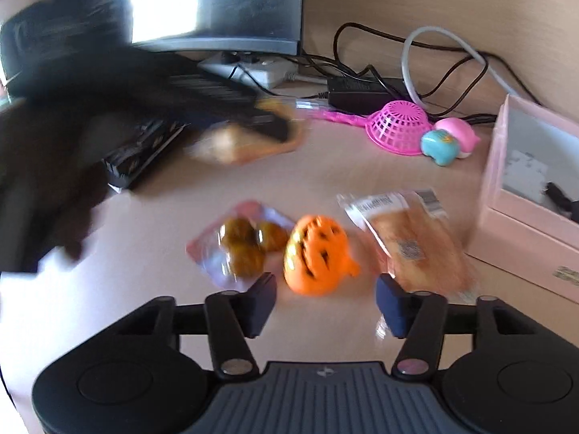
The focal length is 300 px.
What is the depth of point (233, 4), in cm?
28.7
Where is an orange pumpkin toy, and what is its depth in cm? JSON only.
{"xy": [317, 252], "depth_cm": 19.2}
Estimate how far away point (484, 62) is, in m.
0.303
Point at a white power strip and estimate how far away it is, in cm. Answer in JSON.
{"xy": [270, 71], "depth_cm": 42.3}
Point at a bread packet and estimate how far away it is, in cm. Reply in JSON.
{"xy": [413, 241], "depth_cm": 18.8}
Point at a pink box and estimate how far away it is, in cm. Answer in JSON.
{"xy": [520, 234], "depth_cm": 17.8}
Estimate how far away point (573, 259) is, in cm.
16.0
